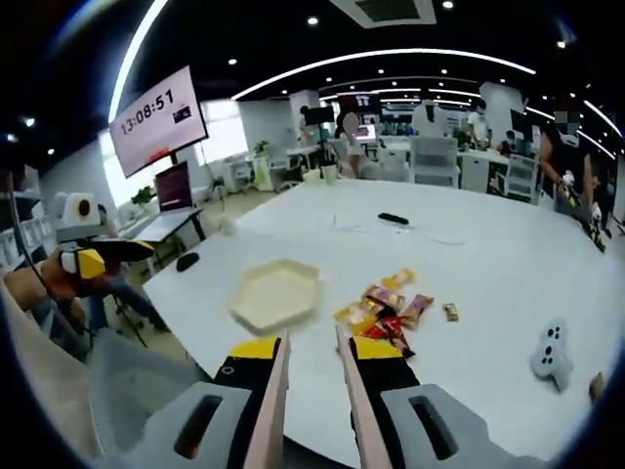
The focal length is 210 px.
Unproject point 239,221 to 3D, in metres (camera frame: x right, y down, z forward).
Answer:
(-0.356, -0.099, 0.918)

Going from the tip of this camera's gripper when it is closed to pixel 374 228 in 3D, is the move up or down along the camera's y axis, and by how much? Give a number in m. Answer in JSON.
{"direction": "up", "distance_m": 0.103}

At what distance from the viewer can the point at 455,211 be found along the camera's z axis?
687 millimetres

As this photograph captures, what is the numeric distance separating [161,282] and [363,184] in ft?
3.580

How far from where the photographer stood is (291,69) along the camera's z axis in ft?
10.351

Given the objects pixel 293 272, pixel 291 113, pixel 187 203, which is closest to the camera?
pixel 293 272

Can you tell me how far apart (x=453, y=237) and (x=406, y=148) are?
2.518 meters

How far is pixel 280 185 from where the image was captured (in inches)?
162.61

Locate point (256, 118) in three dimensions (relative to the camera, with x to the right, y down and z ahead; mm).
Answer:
(-1704, -3534, 4970)

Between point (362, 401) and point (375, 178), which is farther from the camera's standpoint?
point (375, 178)

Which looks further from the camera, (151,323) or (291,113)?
(291,113)

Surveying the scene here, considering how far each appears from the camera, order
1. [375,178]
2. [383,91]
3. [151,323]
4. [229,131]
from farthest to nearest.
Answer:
1. [383,91]
2. [229,131]
3. [375,178]
4. [151,323]

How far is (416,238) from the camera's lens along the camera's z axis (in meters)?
0.572

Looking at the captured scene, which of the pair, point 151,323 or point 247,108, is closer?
point 151,323

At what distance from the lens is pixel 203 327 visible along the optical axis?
391 millimetres

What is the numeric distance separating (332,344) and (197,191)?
233.7 cm

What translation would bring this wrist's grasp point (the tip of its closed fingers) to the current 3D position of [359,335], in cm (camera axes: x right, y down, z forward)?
(6.5, 10.7, 20.2)

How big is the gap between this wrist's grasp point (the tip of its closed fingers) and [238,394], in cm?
8.4

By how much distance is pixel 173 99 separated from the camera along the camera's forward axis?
530 mm

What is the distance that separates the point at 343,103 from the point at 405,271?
9.213 feet

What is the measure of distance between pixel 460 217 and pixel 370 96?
2.571 m

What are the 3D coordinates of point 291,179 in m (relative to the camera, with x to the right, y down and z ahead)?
(-0.517, -1.331, 4.200)

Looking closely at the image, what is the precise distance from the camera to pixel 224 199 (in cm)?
438.3

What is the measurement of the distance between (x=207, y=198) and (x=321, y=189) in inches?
172.89

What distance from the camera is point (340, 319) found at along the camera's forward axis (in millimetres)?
376

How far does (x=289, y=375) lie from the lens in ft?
0.945

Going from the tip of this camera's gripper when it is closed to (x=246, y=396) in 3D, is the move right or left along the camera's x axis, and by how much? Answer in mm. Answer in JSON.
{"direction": "left", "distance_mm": 34}
